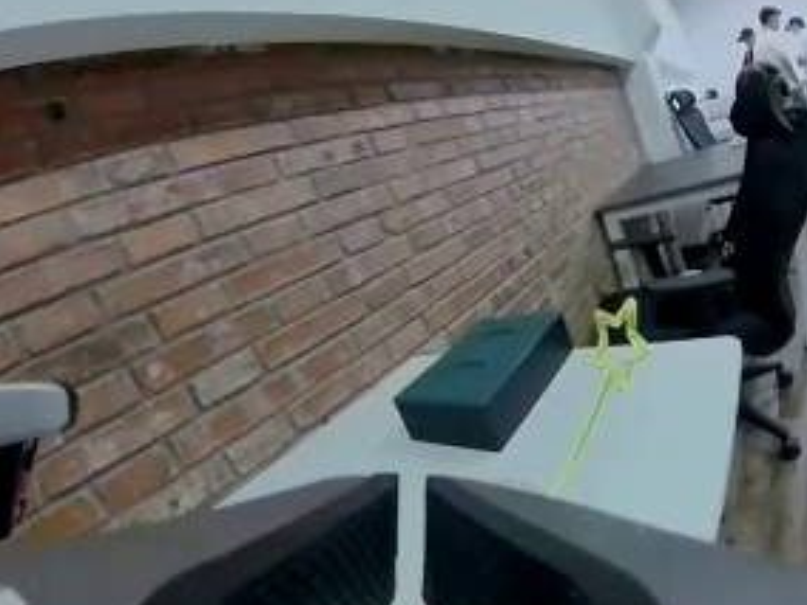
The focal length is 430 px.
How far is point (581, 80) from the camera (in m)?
1.979
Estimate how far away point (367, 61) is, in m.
0.946
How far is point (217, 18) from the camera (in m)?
0.566
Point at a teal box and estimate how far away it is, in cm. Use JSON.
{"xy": [484, 376], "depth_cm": 52.0}
